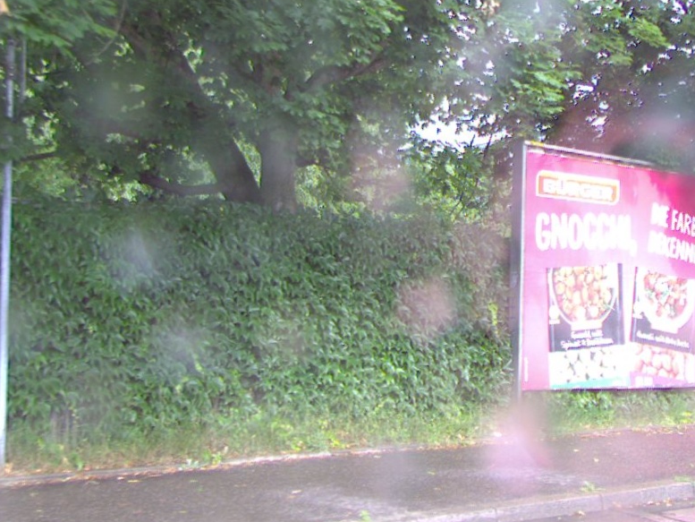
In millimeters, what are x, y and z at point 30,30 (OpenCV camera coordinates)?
(-1779, -1242, 4902)

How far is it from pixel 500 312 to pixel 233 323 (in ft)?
10.9

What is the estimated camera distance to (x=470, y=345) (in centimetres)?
951

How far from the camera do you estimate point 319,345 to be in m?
8.59

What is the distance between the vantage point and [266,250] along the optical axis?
8.48 meters

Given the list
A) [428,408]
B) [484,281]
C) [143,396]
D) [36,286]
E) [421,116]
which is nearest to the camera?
[36,286]

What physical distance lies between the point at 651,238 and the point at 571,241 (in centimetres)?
137

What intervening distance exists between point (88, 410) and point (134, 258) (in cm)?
133

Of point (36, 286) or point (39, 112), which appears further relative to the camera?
point (39, 112)

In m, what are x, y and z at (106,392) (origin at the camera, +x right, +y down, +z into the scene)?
(-2.07, 1.09, 7.49)

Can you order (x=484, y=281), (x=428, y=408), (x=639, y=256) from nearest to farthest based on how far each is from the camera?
(x=428, y=408) < (x=484, y=281) < (x=639, y=256)

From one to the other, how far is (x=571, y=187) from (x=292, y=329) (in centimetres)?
389

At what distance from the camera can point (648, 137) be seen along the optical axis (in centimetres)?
1121

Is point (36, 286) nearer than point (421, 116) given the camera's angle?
Yes

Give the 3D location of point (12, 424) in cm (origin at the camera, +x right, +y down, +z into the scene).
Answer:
(-275, 129, 709)

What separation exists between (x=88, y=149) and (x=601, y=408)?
6.29m

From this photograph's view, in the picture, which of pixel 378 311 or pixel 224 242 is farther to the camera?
pixel 378 311

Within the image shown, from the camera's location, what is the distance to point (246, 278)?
329 inches

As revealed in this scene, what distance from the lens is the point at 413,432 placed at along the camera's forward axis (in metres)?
8.53

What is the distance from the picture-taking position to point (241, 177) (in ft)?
31.9

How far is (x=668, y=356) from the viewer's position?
11093 millimetres

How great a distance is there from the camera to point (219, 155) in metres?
9.45

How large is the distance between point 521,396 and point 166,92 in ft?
16.9
